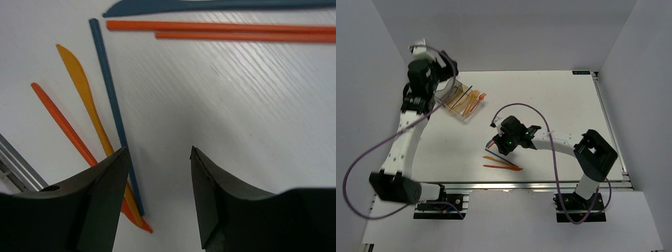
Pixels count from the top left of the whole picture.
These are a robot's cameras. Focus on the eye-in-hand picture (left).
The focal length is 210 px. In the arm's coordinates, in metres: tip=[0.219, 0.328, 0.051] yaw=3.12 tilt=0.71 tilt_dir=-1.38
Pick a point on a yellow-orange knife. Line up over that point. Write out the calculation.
Yellow-orange knife: pixel (86, 99)
Going straight down, the gripper lands at: (168, 139)
Gap right in the image ~ -0.077 m
Gap up in the image ~ 0.034 m
Image right, in the arm's axes = (cos(yaw), sin(yaw)) = (cos(3.12), sin(3.12)) = (-1.000, 0.022)
Image up, in the arm's axes = (-sin(yaw), cos(yaw)) = (-0.022, -1.000)
Move = gap right * image right + gap up * image up = -0.077 * (-1.000, 0.022) + 0.034 * (-0.022, -1.000) = (0.076, -0.036) m
Target = tip + move = (0.219, 0.328) + (0.076, -0.036) = (0.295, 0.292) m
Distance to move = sqrt(0.076**2 + (-0.036)**2) = 0.084 m
Lined up before moving (within 0.02 m)? 0.084 >= 0.02, so no
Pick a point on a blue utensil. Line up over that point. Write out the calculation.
Blue utensil: pixel (115, 112)
Going straight down, the gripper lands at: (168, 139)
Gap right in the image ~ -0.049 m
Gap up in the image ~ 0.023 m
Image right, in the arm's axes = (cos(yaw), sin(yaw)) = (cos(3.12), sin(3.12)) = (-1.000, 0.022)
Image up, in the arm's axes = (-sin(yaw), cos(yaw)) = (-0.022, -1.000)
Move = gap right * image right + gap up * image up = -0.049 * (-1.000, 0.022) + 0.023 * (-0.022, -1.000) = (0.048, -0.024) m
Target = tip + move = (0.219, 0.328) + (0.048, -0.024) = (0.267, 0.304) m
Distance to move = sqrt(0.048**2 + (-0.024)**2) = 0.054 m
Lined up before moving (within 0.02 m)? 0.054 >= 0.02, so no
